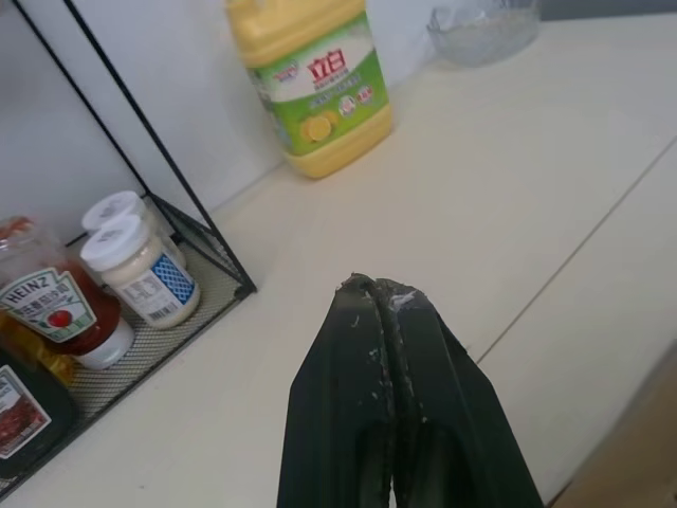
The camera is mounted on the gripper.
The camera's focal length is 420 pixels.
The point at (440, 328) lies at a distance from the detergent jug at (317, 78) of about 430 mm.
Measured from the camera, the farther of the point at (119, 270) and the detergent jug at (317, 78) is the detergent jug at (317, 78).
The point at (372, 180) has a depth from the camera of 481 mm.
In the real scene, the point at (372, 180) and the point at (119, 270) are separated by 279 mm, point to point.
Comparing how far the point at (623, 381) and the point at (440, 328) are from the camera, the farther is the point at (623, 381).
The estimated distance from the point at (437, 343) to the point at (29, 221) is 380 mm.
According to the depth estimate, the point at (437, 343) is 69 mm from the camera.
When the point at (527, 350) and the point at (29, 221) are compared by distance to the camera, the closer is the point at (527, 350).
